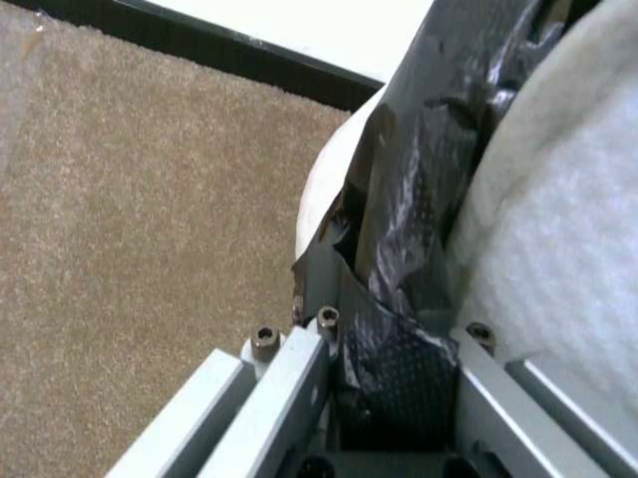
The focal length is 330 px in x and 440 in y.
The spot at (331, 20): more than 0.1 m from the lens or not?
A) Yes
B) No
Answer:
A)
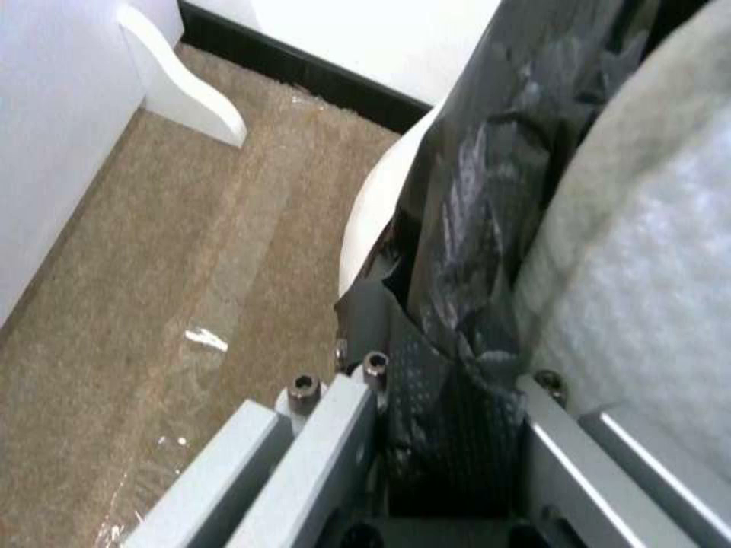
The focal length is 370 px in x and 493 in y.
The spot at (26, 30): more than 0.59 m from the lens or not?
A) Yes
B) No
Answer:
B)
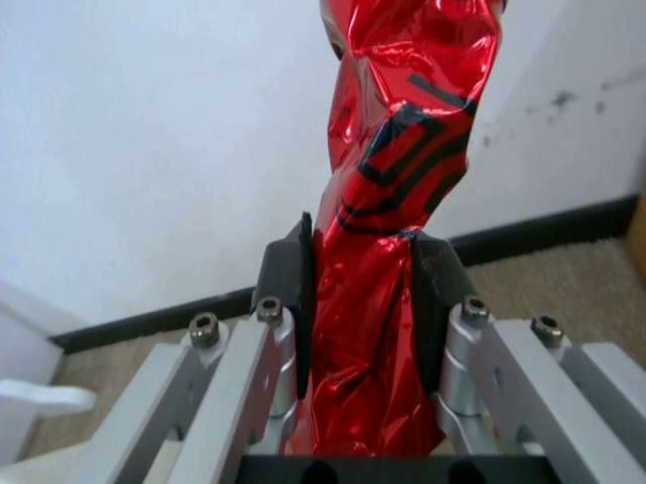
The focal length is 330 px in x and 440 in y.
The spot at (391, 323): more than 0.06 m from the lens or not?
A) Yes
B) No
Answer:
A)
